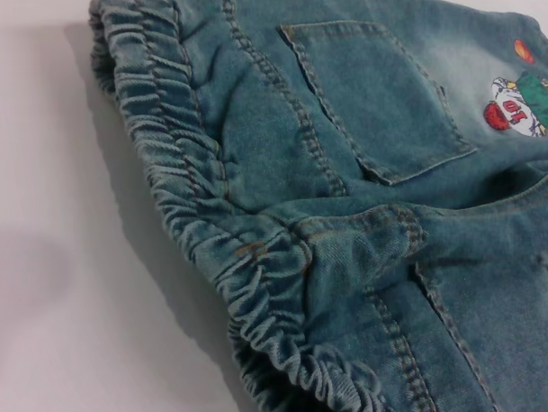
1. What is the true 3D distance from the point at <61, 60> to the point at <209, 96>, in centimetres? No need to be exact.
Close to 7 cm.
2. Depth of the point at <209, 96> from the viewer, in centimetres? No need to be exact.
Roughly 23 cm.
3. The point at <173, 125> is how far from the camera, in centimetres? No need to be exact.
Depth: 21 cm.
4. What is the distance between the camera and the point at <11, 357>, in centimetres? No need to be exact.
I'd say 18 cm.
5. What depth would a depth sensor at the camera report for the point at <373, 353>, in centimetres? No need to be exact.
The depth is 20 cm.
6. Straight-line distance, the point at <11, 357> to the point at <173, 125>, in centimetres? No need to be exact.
Around 10 cm, point to point.
